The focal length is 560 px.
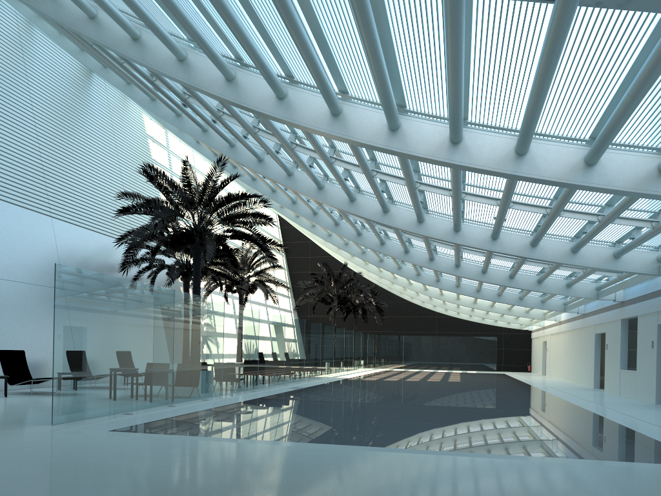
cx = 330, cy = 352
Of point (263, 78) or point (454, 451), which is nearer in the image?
point (454, 451)

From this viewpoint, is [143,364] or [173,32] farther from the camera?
[143,364]

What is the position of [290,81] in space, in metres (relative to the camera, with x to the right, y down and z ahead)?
(-0.64, -4.38, 9.09)

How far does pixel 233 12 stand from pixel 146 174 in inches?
404

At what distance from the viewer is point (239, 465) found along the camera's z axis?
6309 millimetres

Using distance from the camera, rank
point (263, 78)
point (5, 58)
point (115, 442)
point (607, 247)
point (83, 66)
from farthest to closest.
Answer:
point (83, 66) > point (5, 58) > point (607, 247) > point (263, 78) > point (115, 442)

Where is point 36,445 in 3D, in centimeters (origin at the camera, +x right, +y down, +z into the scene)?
(-381, 121, 728)

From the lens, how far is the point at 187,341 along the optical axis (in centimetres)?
1369

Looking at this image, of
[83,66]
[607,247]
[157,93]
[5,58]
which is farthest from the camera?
[83,66]

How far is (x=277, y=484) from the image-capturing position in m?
5.50

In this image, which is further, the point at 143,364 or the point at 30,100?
the point at 30,100

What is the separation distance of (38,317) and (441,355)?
31400 mm

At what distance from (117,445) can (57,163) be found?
16.5m

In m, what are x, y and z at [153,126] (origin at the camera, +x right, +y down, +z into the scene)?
(-8.85, -11.32, 28.22)

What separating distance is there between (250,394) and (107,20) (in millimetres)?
9818

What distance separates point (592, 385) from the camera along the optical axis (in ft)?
76.2

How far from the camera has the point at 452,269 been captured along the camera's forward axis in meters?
20.3

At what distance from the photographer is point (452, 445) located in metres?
8.27

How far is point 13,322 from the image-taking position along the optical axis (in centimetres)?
1659

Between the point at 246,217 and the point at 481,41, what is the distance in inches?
444

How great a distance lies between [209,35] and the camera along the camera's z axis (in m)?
8.76

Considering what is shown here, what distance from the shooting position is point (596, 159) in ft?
25.2

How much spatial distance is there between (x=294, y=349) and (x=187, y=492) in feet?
57.7
